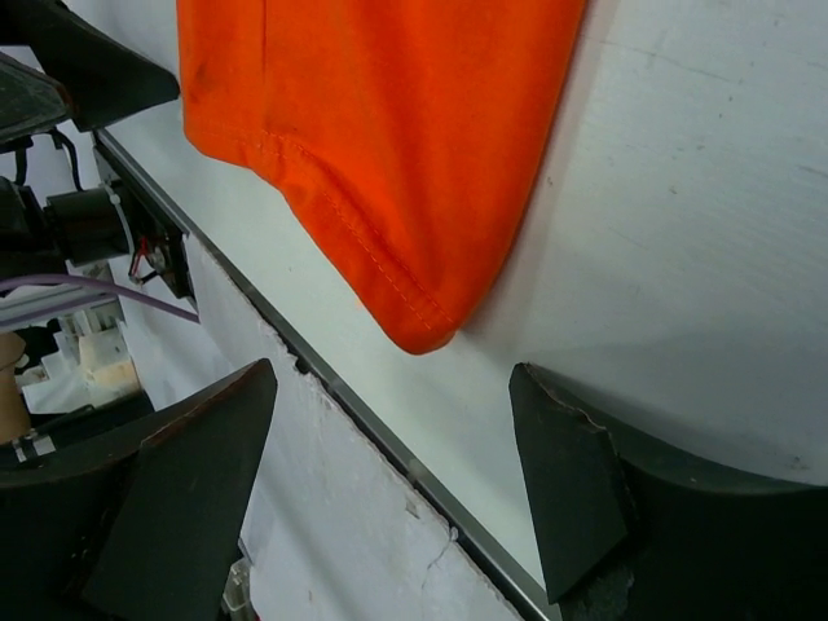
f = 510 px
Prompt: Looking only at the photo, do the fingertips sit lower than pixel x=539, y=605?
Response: no

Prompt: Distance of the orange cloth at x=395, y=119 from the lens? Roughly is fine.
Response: 14 centimeters

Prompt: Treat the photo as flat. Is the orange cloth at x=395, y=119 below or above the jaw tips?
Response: above

